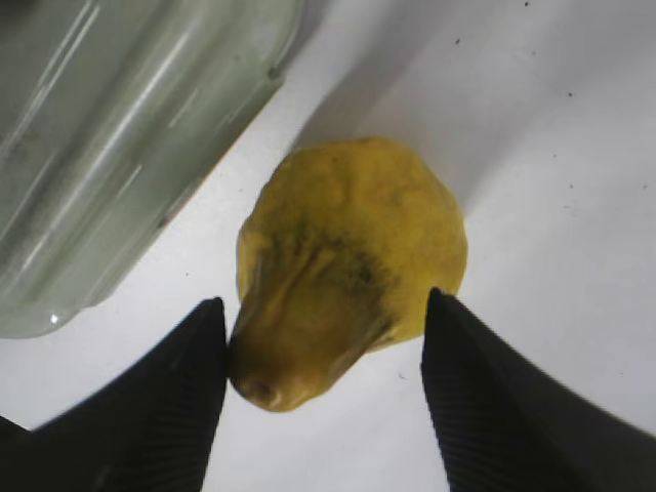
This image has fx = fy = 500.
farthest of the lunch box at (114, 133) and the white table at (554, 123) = white table
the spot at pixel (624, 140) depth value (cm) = 17.1
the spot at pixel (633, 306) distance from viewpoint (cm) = 19.8
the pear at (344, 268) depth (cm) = 12.3
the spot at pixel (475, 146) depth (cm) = 17.4
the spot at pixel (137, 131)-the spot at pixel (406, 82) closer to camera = spot at pixel (137, 131)
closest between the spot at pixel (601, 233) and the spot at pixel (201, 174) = spot at pixel (201, 174)
